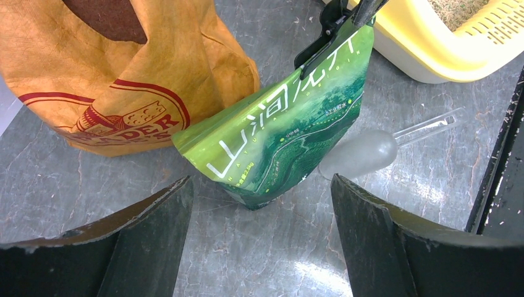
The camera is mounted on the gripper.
- Which direction should the black clip at (x=335, y=13) be pushed, away from the camera or toward the camera, so it ends up the same distance from the lens as the translucent scoop at (x=363, y=154)?
- away from the camera
- Zoomed in at the bottom of this image and scrolling up, which of the black clip at (x=335, y=13) or the translucent scoop at (x=363, y=154) comes into view first?
- the translucent scoop
